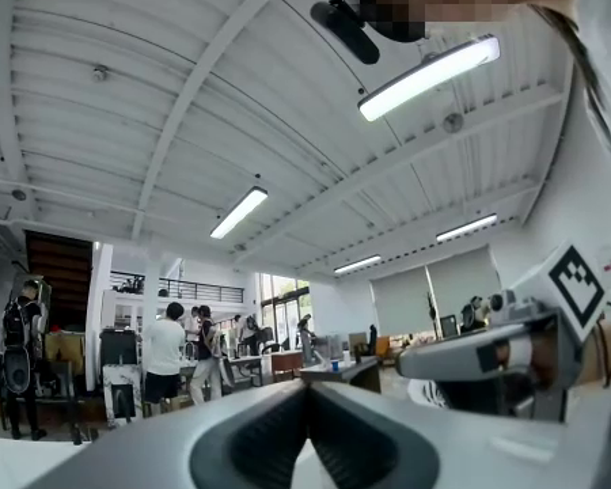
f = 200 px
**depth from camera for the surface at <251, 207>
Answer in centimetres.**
229.1 centimetres

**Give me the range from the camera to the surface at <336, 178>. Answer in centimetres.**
250.4 centimetres

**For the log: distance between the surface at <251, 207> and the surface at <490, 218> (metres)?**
3.773 metres

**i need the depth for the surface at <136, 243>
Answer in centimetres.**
267.3 centimetres

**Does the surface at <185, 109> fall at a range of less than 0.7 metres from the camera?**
no

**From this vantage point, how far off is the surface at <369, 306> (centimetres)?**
457.0 centimetres

